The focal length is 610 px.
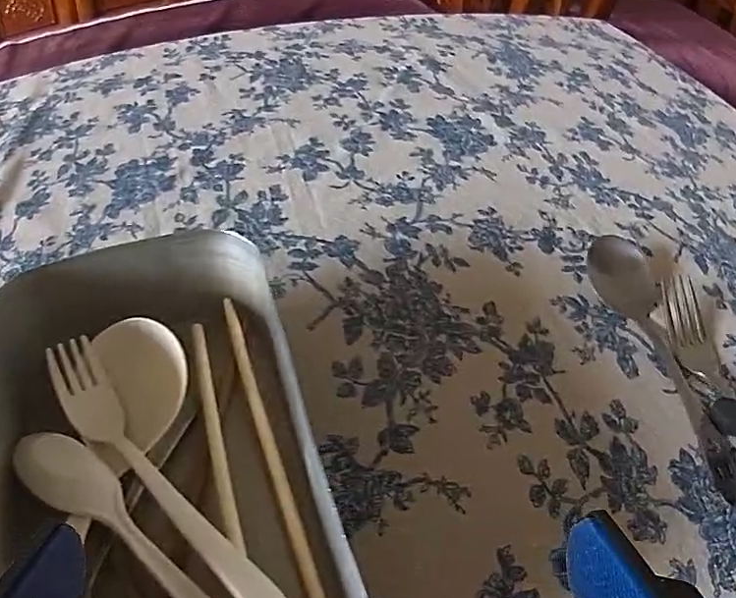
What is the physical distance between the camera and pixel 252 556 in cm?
20.7

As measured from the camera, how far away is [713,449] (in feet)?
0.805

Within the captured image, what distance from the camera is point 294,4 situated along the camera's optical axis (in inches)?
39.55

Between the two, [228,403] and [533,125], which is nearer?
[228,403]

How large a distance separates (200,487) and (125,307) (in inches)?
3.72

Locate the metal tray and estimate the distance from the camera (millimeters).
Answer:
(133, 264), 254 millimeters

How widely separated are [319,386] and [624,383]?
146 mm

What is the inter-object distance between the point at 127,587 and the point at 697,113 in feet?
1.991

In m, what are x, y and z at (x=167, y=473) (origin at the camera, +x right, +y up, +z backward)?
(-0.081, -0.070, -0.228)

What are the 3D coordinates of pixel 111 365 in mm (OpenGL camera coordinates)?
(-108, -27, -238)

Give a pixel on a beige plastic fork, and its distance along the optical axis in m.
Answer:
(93, 392), 0.234 m

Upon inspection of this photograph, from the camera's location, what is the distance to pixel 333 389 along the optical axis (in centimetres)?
26.4

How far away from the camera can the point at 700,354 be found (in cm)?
28.8

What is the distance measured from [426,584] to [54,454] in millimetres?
150

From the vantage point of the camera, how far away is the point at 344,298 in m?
0.307

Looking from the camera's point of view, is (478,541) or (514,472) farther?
(514,472)

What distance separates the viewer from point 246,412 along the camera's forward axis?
25.1 centimetres

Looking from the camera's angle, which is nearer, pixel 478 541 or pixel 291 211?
pixel 478 541

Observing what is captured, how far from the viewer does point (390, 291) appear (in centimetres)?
31.1
